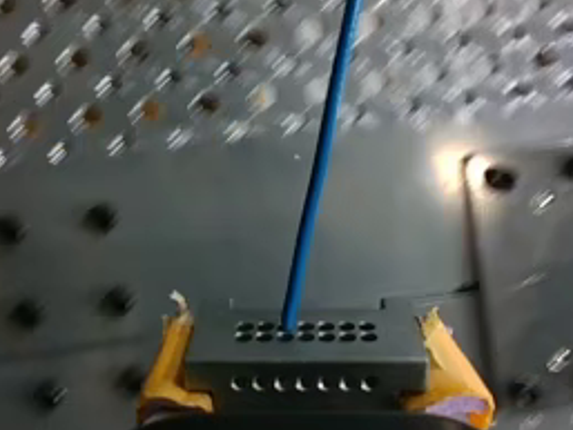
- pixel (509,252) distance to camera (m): 0.240
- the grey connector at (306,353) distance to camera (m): 0.118
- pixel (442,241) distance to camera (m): 0.241
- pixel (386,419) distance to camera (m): 0.085
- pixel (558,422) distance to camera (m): 0.249
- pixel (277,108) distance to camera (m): 0.233
